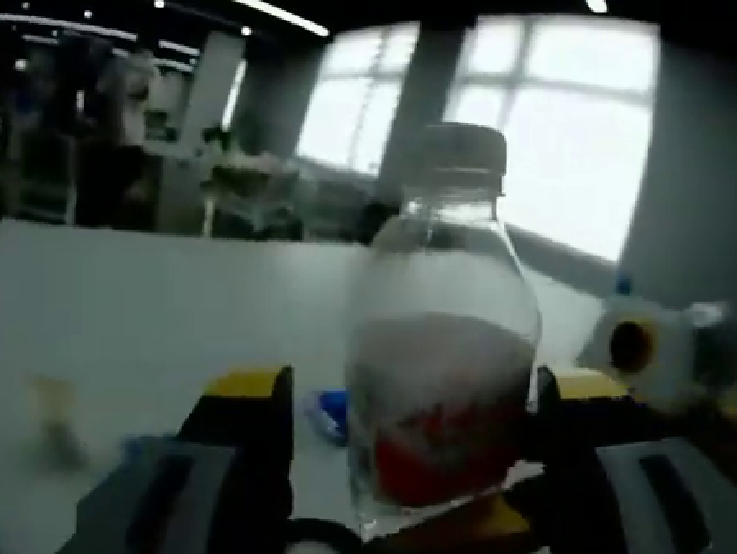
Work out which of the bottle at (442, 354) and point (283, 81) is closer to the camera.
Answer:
The bottle at (442, 354)
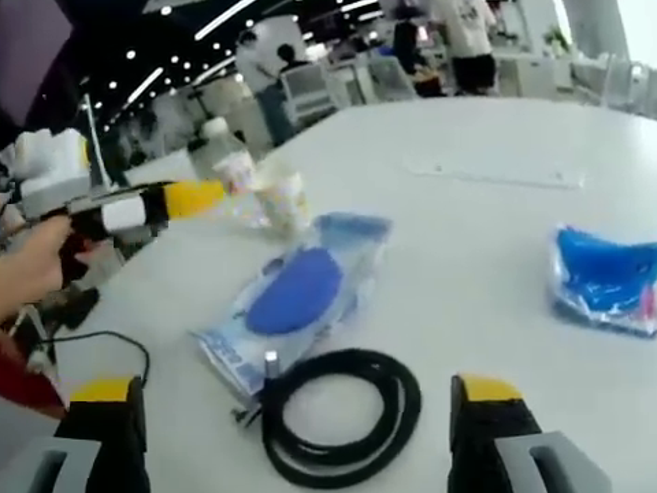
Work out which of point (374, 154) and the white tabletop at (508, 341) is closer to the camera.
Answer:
The white tabletop at (508, 341)
